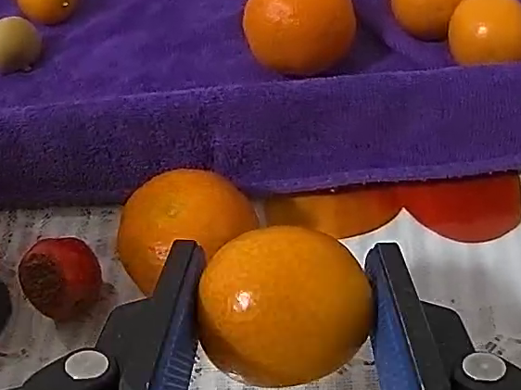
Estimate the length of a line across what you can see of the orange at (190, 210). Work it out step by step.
Physical size ≈ 3.7 cm
Edge pixels: (118, 258), (232, 184)
Size in pixels = √((232 - 118)² + (258 - 184)²) = 136 px
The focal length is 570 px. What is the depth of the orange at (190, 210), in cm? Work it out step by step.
Distance = focal length × physical size / size in pixels = 570 × 3.7 / 136 = 15.5 cm
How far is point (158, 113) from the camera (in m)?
0.17
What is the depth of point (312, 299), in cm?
9.5
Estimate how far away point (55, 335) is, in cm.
15.2
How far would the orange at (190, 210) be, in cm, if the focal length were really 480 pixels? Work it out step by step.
Distance = focal length × physical size / size in pixels = 480 × 3.7 / 136 = 13.1 cm
